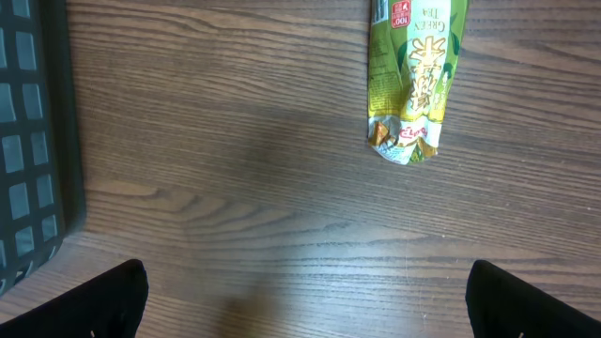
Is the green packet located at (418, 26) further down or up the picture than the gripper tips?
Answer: Up
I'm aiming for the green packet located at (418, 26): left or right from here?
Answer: Right
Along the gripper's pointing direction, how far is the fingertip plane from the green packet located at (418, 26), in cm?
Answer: About 13.5 centimeters
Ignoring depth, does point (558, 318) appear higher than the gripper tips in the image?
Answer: No
